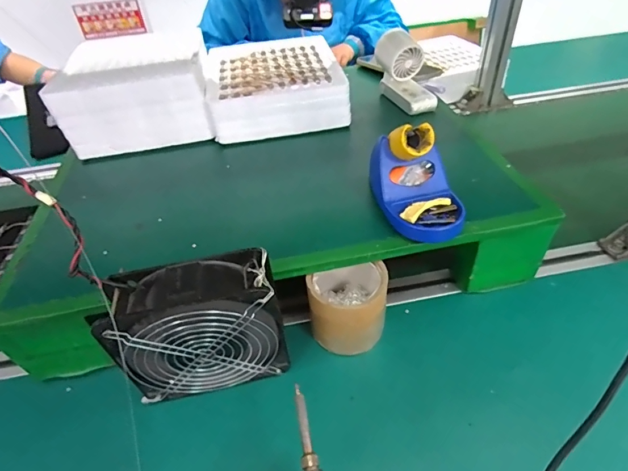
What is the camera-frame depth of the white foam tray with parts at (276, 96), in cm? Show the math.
Opposite edges: (205, 100), (347, 78)
Physical span across the view: about 23.7 cm
Apparent span = sqrt((347 - 205)^2 + (100 - 78)^2) = 144 px
Focal length: about 390 px
Distance from the camera = focal length * physical span / apparent span = 390 * 23.7 / 144 = 64.2 cm
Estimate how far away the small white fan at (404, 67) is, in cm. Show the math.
Opposite edges: (390, 29), (415, 115)
Physical span across the view: about 14.2 cm
Apparent span = sqrt((415 - 390)^2 + (115 - 29)^2) = 90 px
Distance from the camera = focal length * physical span / apparent span = 390 * 14.2 / 90 = 61.5 cm
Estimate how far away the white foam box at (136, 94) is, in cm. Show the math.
Opposite edges: (43, 104), (204, 80)
Physical span across the view: about 26.8 cm
Apparent span = sqrt((204 - 43)^2 + (104 - 80)^2) = 163 px
Distance from the camera = focal length * physical span / apparent span = 390 * 26.8 / 163 = 64.1 cm
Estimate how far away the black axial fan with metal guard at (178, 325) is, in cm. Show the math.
Opposite edges: (92, 335), (276, 297)
Physical span across the view: about 18.5 cm
Apparent span = sqrt((276 - 92)^2 + (335 - 297)^2) = 188 px
Distance from the camera = focal length * physical span / apparent span = 390 * 18.5 / 188 = 38.4 cm
